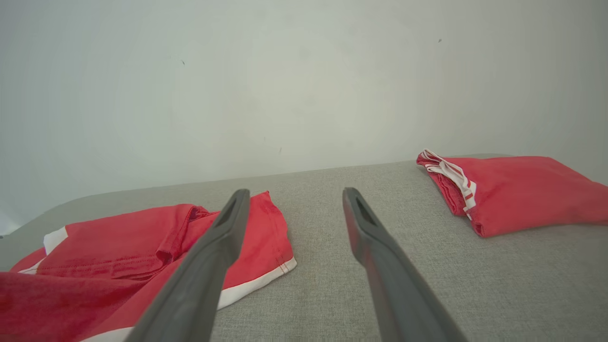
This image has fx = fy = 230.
What's the distance to the spot at pixel (x=555, y=71) from the camera position? A rough figure will do. 46 centimeters
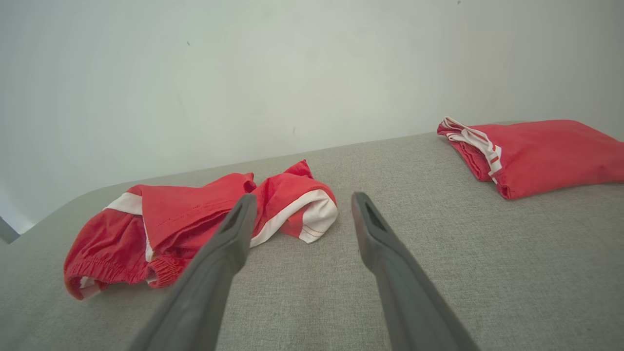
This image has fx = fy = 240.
What's the distance to the spot at pixel (x=415, y=309) from the camera position? A rough figure will do. 6 centimeters
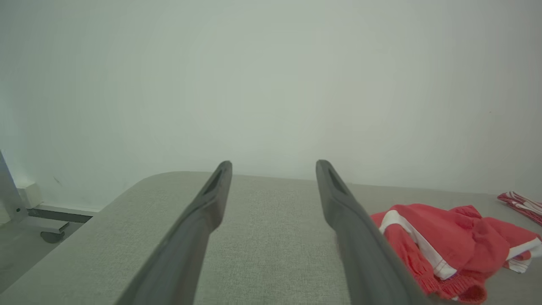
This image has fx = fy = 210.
What's the distance to the spot at pixel (x=91, y=161) from the camera position? A rough figure will do. 66 centimeters
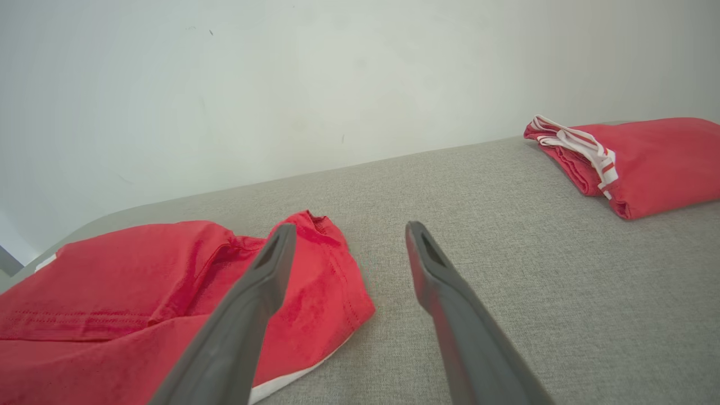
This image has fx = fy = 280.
What's the distance to the spot at pixel (x=57, y=142) from the camera position? A rough figure will do. 64 centimeters
